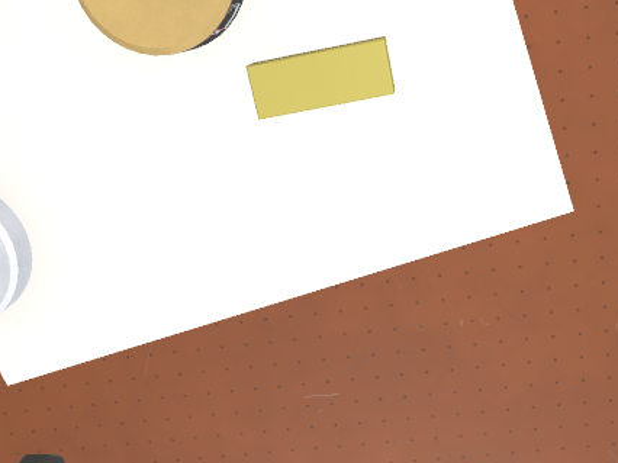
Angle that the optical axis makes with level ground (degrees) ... 70°
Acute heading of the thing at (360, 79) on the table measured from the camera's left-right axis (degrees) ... 13°
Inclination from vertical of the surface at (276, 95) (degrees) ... 90°
